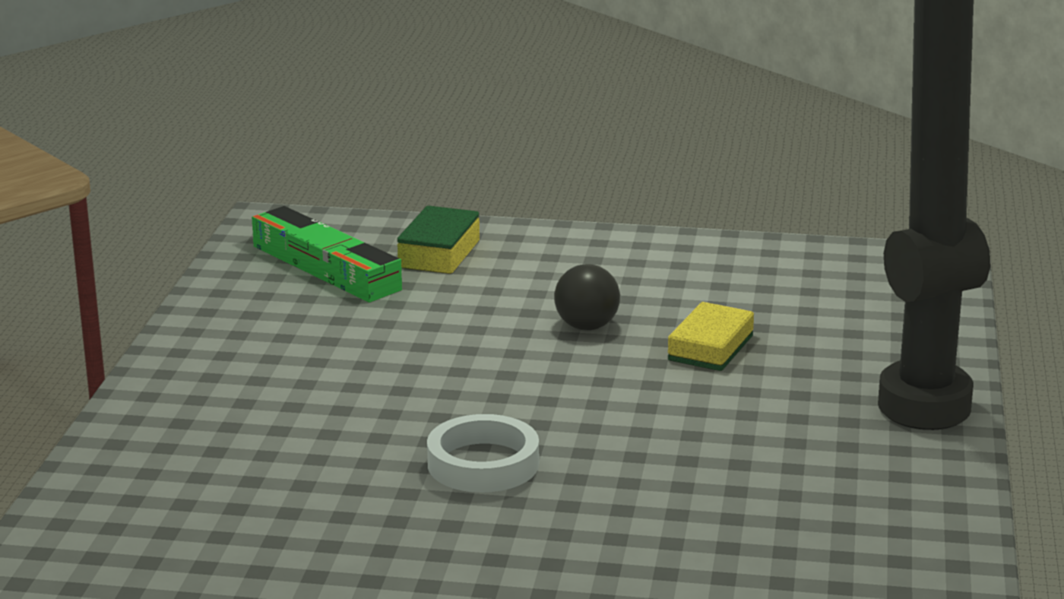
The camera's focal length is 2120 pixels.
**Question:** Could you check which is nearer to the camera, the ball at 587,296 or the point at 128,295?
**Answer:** Looks like the ball at 587,296.

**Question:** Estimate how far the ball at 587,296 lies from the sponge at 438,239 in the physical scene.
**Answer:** They're about 0.23 m apart.

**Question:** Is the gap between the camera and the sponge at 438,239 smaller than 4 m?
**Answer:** Yes

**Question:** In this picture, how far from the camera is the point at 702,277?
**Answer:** Around 2.25 m.

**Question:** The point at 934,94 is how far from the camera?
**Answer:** 1.84 m or so.

